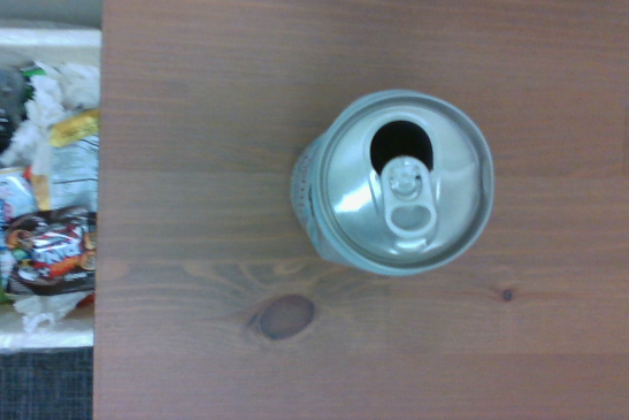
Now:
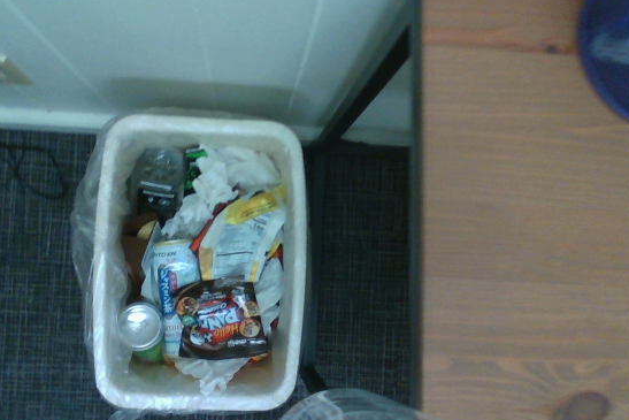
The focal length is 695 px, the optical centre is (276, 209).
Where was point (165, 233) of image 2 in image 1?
[2, 161]
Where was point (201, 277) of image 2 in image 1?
[38, 208]
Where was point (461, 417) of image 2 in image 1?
[141, 328]
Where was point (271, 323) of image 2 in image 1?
hidden
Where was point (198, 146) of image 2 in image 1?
[33, 64]
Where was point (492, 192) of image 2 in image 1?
[177, 68]
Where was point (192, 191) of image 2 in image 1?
[27, 114]
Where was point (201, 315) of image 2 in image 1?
[38, 249]
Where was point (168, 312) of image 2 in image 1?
[2, 246]
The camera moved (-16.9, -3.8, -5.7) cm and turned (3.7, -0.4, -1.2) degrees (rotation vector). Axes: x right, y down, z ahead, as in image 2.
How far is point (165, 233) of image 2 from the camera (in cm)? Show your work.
Match in image 1: (2, 161)
Lens distortion: small
Without the rotation = (2, 161) rotated by (-3.7, 0.4, 1.2) degrees = (9, 200)
Parallax in x = 9 - 165 = -156 px
Pixels from centre = 9 - 276 = -267 px
Depth = (focal length × move right - pixels from centre × move ahead) / parallax = (695 × (-16.9) - (-267) × (-5.7)) / (-156) = (-11745.5 - 1521.9) / (-156) = -13267.4 / (-156) = 85.0 cm
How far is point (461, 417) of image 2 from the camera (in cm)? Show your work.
Match in image 1: (141, 328)
Lens distortion: small
Without the rotation = (141, 328) rotated by (-3.7, 0.4, 1.2) degrees = (141, 372)
Parallax in x = 141 - 461 = -320 px
Pixels from centre = 141 - 276 = -135 px
Depth = (focal length × move right - pixels from centre × move ahead) / parallax = (695 × (-16.9) - (-135) × (-5.7)) / (-320) = (-11745.5 - 769.5) / (-320) = -12515 / (-320) = 39.1 cm
